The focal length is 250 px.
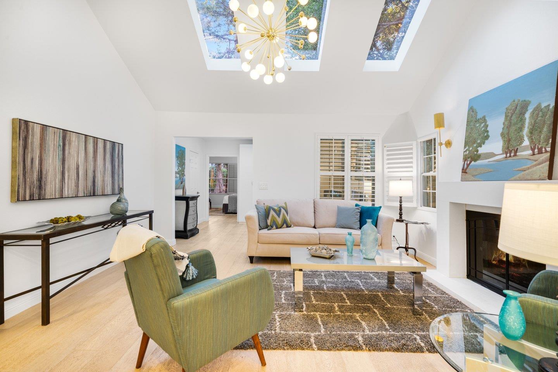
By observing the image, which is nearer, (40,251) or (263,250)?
(40,251)

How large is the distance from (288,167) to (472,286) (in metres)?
3.31

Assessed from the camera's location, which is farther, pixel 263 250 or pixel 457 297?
pixel 263 250

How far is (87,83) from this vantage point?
10.5 feet

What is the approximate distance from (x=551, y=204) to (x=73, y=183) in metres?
3.92

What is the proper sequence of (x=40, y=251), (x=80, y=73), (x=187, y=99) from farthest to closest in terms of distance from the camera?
(x=187, y=99) → (x=80, y=73) → (x=40, y=251)

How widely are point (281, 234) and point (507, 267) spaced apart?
2.55 m

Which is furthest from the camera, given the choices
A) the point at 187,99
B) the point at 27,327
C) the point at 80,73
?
the point at 187,99

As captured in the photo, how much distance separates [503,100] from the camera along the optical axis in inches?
101

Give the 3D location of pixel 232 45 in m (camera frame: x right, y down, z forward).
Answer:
(-0.76, -2.30, 4.13)

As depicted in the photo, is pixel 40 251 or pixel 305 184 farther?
pixel 305 184

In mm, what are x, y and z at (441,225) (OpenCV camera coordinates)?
(2101, 508, 3266)

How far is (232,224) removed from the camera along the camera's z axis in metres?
7.30

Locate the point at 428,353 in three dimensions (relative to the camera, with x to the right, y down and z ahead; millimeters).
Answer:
(1061, 1189, 1789)

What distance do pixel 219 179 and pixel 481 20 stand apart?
9343 mm

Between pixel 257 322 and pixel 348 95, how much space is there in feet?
13.6

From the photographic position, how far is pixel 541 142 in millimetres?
2137

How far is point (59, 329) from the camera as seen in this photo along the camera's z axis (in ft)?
6.89

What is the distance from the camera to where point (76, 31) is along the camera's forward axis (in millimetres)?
3049

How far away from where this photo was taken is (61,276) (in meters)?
2.84

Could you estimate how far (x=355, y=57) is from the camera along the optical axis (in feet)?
12.9

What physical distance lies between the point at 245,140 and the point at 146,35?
4.33m

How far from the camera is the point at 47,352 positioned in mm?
1800
